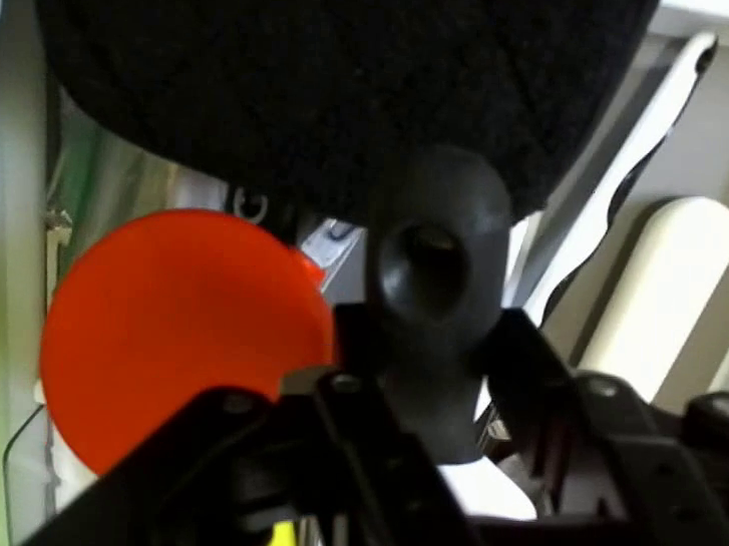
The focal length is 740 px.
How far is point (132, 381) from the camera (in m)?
0.204
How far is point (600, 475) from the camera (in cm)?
10.1
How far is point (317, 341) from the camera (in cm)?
19.5
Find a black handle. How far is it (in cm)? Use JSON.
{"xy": [441, 204], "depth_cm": 14.9}
